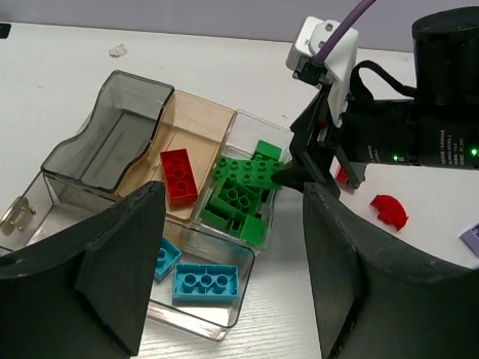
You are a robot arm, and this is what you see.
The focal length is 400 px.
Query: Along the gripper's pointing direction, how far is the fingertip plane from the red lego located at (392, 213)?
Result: About 173 mm.
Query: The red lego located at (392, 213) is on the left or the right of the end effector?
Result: Right.
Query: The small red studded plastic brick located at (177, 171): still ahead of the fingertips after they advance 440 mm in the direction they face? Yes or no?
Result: No.
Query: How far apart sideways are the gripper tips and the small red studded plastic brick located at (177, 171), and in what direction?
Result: 76 mm to the left.
